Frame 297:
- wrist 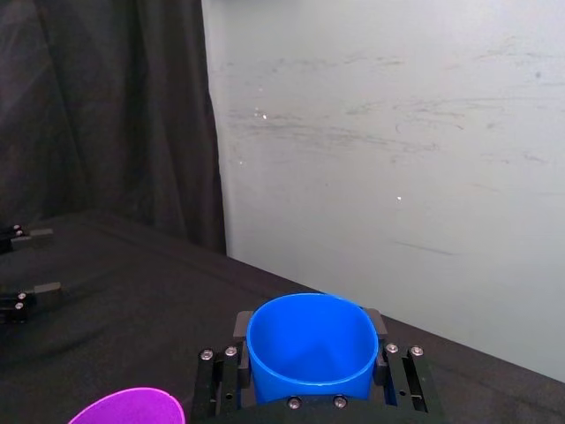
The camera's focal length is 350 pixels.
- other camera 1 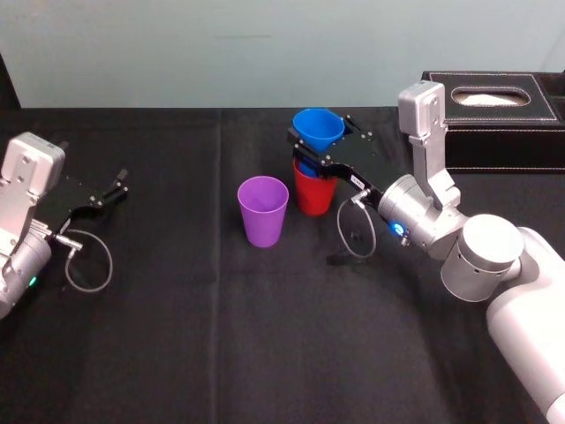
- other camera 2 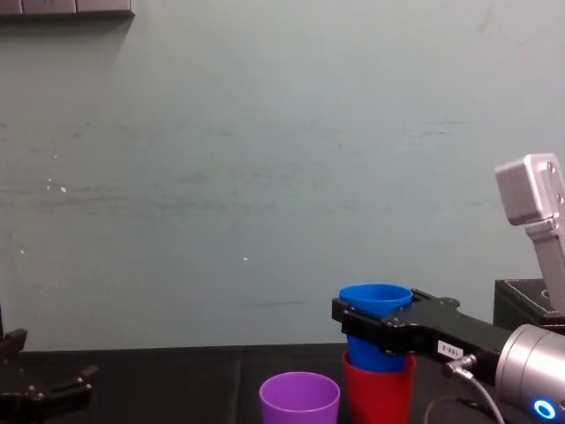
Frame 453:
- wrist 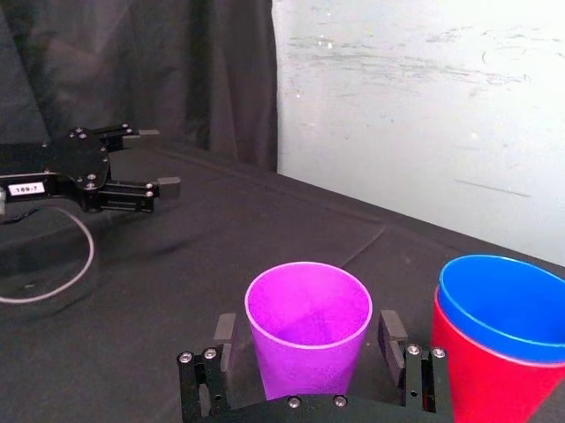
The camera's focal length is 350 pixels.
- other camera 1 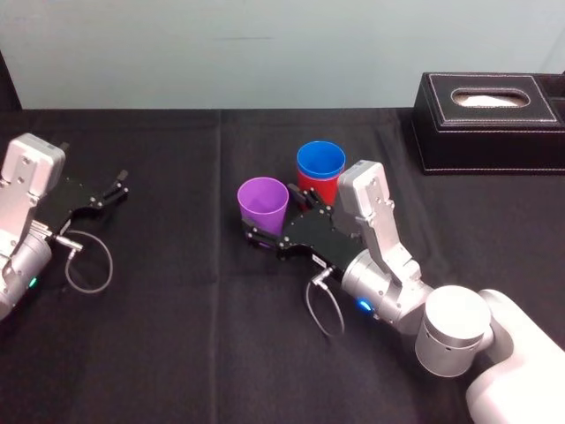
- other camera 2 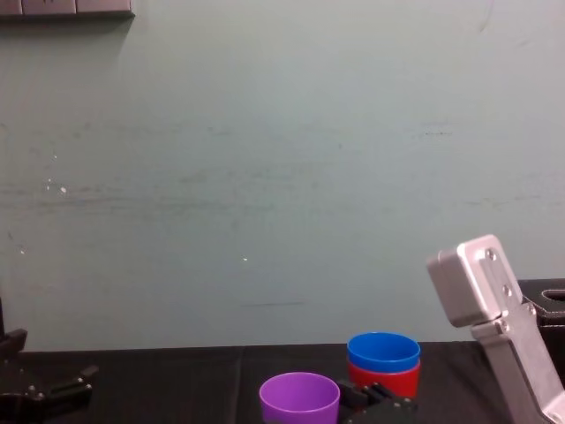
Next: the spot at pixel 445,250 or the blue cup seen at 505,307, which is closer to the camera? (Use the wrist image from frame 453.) I'd say the blue cup seen at 505,307.
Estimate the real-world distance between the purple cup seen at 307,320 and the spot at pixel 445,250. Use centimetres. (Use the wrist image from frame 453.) Roughly 21.4 cm.
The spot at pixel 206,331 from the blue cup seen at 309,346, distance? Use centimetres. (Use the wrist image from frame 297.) Just about 21.6 cm.
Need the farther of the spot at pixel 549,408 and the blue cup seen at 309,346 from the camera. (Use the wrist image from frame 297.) The spot at pixel 549,408, I'd say.
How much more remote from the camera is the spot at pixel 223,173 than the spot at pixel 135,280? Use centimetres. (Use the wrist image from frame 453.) Depth difference is 24.0 cm.
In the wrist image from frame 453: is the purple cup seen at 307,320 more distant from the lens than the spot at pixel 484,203 no
